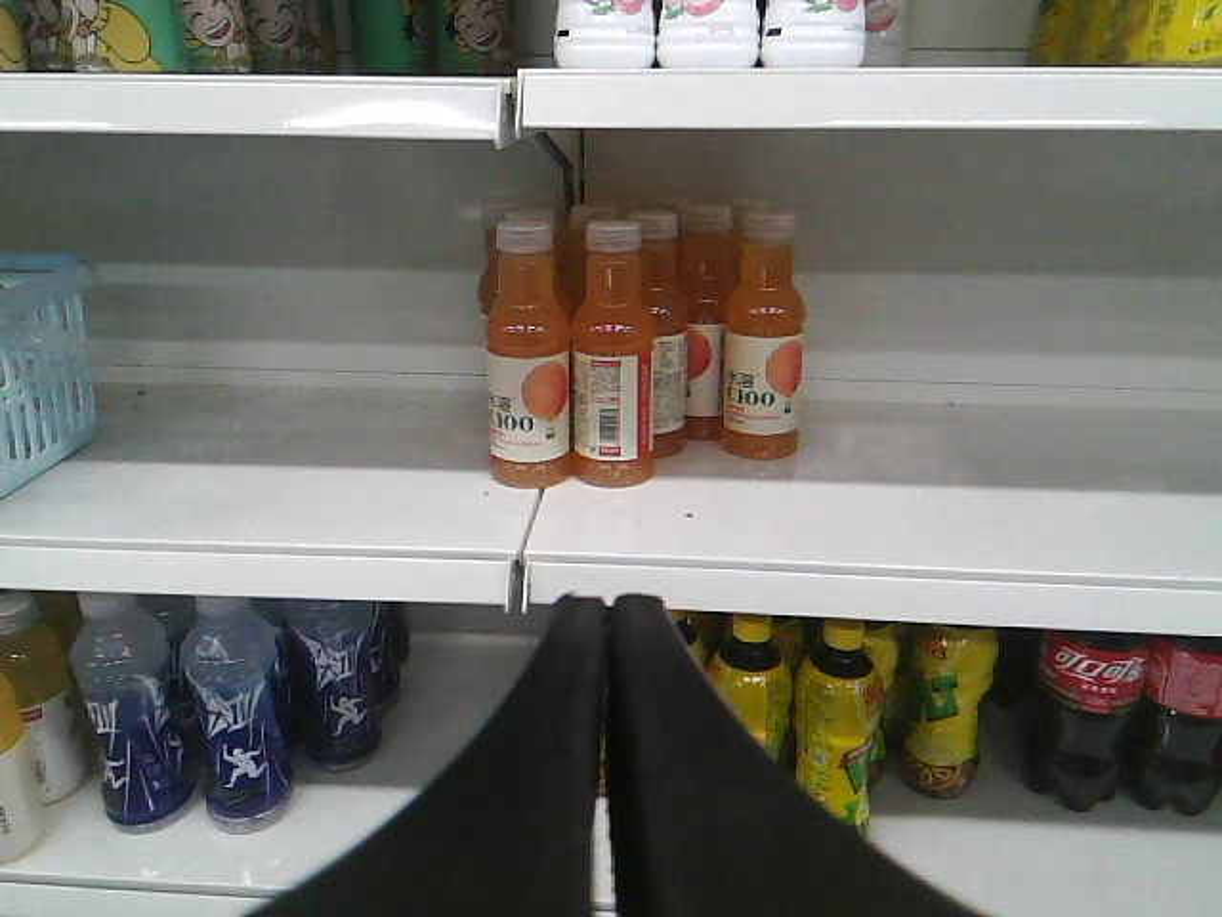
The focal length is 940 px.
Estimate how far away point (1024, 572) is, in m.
0.60
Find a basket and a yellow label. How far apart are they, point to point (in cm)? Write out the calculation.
Basket: pixel (48, 411), depth ≈ 73.6 cm
Yellow label: pixel (837, 707), depth ≈ 71.3 cm
Gap in the image plane ≈ 64.4 cm
Depth gap = 73.6 − 71.3 = 2.3 cm
Total distance = √(gap in the image plane² + depth gap²) = √(64.4² + 2.3²) = 64.4 cm
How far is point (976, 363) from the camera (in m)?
0.90
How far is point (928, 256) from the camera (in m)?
0.87
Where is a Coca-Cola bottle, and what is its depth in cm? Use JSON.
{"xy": [1093, 673], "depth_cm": 76.3}
